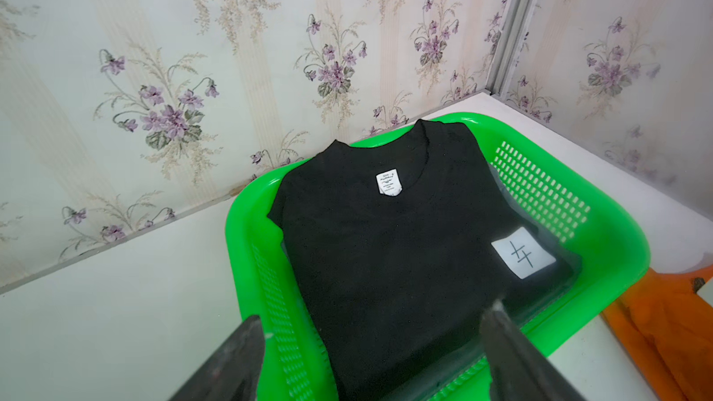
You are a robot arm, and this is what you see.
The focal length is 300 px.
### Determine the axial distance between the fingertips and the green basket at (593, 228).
20 cm

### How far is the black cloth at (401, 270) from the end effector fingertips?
23 cm

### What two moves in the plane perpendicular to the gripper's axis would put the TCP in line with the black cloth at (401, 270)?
3 cm right and 15 cm down

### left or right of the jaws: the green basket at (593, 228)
right

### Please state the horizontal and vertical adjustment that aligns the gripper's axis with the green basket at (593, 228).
24 cm right and 13 cm down

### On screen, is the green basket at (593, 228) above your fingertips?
yes

